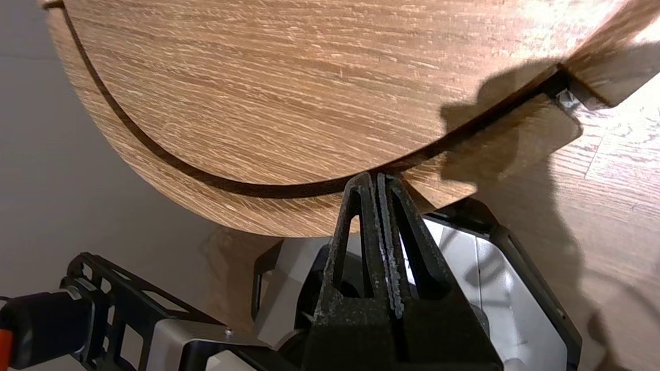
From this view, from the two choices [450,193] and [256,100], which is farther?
[256,100]

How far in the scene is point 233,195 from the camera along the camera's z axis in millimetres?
184

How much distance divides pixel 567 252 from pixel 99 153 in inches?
37.57

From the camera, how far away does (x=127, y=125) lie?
0.23 metres

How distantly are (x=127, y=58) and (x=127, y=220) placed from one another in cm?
72.2

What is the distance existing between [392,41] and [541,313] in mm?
480

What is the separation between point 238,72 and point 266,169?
5.1 centimetres

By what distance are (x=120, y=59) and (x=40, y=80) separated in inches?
22.73

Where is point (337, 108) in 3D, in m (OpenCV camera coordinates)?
(0.003, -0.033, 0.152)

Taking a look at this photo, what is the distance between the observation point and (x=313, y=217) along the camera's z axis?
6.22 inches

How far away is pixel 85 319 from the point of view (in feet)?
1.48

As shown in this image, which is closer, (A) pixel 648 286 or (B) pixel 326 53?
(B) pixel 326 53

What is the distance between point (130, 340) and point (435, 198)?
48.6cm

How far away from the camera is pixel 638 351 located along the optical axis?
0.60 m

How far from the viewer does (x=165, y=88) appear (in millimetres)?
210

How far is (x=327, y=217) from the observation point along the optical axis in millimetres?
153

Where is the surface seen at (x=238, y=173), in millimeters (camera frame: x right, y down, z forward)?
(-46, -6, 183)

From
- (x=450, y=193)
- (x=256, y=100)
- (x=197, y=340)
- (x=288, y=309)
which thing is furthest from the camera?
(x=288, y=309)

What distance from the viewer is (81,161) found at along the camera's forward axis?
73.3cm

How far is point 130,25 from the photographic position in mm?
223

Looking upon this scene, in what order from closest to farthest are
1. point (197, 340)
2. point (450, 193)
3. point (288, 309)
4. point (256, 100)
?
1. point (450, 193)
2. point (256, 100)
3. point (197, 340)
4. point (288, 309)

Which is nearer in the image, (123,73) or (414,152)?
(414,152)

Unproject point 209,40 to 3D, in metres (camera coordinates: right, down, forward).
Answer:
(-0.063, -0.075, 0.188)
